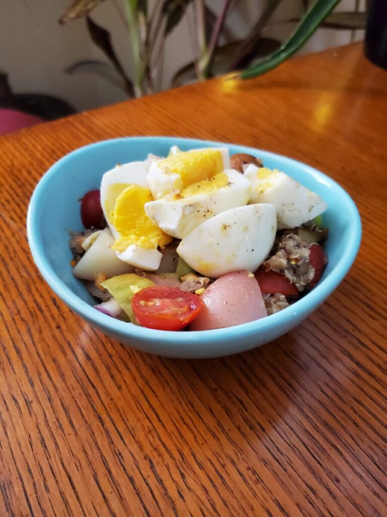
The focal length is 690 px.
[request] In the real world, how long is the sliced cherry tomato located at column 165, row 307 (inches)?
[reply] 1
[request] wondering how long the salad in bowl located at column 197, row 241 is
[inches]
[reply] 5
[request] Between the potato piece with skin located at column 231, row 302 and the sliced cherry tomato located at column 165, row 307, what's the distance (inches)?
[reply] 1
